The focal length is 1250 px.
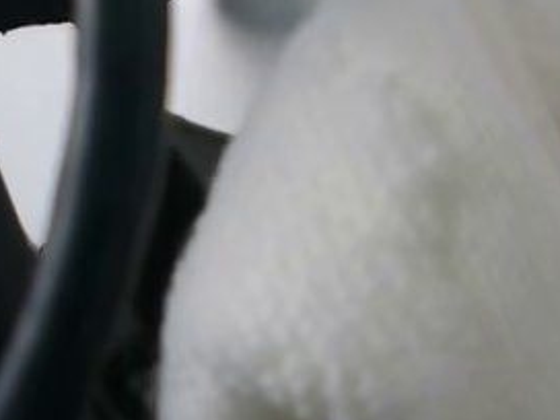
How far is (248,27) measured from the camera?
227 mm

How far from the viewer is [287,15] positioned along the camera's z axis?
0.22 metres

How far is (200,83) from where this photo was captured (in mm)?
239

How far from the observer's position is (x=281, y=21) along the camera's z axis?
0.22 meters

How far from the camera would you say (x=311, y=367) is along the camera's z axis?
8.0 centimetres

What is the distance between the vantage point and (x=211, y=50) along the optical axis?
0.24 meters

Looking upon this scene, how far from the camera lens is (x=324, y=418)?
8.1 cm
